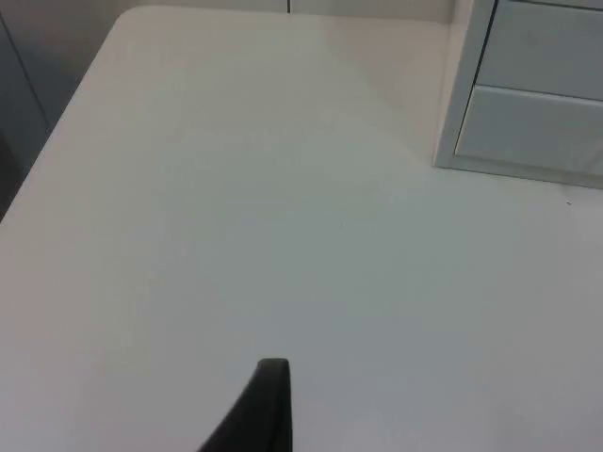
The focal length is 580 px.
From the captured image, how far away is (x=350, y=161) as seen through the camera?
56.9 centimetres

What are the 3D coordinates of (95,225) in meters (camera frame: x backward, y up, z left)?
(-0.512, 0.010, 0.185)

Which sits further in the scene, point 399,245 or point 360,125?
point 360,125

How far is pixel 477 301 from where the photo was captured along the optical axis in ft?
1.520

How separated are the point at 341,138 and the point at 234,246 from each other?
6.79 inches

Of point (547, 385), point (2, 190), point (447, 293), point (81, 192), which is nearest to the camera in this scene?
point (547, 385)

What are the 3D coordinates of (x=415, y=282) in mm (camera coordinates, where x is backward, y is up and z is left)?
(-477, -38, -91)

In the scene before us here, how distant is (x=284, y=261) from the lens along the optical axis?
48.9 centimetres

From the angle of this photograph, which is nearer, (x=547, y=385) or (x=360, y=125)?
(x=547, y=385)

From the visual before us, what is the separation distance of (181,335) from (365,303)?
14.6cm

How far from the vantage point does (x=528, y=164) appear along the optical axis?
1.772ft

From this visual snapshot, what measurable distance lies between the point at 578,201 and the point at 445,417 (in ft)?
0.846

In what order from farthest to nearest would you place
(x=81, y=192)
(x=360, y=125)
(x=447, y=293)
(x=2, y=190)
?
(x=2, y=190)
(x=360, y=125)
(x=81, y=192)
(x=447, y=293)

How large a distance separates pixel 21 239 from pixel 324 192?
0.269 meters

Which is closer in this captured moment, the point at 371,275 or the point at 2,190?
the point at 371,275

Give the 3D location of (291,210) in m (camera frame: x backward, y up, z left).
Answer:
(-0.527, 0.024, 0.012)

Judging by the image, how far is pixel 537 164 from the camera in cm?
53.8

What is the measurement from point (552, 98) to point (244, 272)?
293 millimetres

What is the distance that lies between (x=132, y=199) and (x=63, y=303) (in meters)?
0.119

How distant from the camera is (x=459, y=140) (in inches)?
21.08

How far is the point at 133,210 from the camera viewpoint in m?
0.525

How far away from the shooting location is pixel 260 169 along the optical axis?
0.560m

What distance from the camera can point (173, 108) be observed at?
0.618 metres
